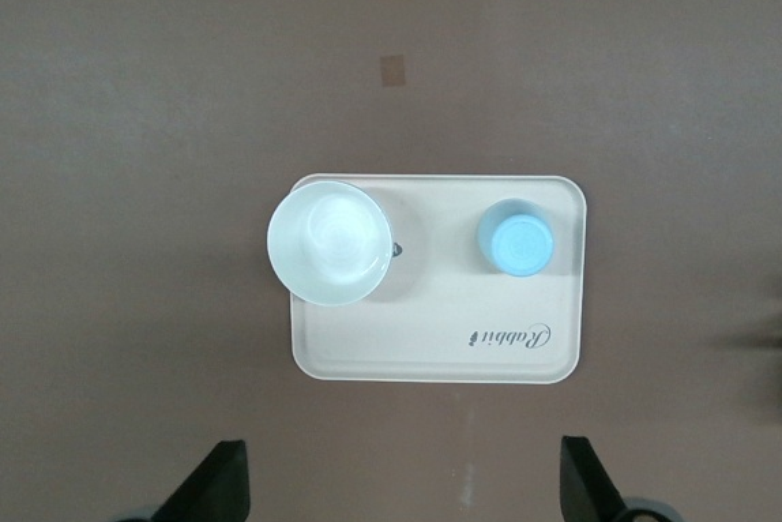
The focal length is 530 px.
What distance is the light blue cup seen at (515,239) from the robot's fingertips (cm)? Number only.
31.2
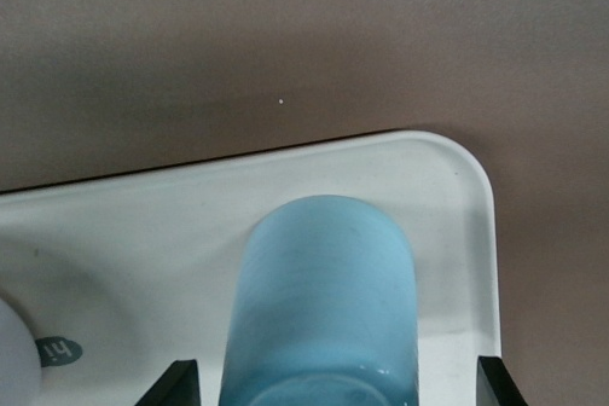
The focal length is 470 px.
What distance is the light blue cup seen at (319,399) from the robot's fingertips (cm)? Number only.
4.3
